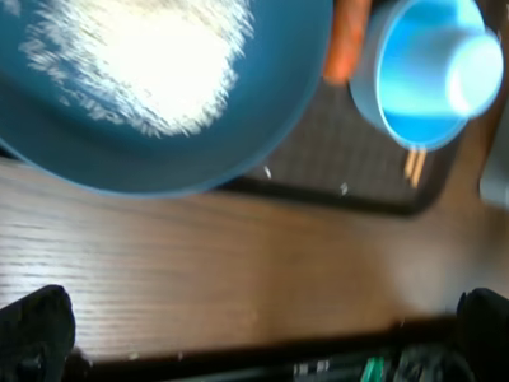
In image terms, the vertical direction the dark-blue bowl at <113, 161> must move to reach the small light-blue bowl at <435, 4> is up.
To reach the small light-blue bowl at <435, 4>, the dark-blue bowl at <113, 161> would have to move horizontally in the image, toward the right.
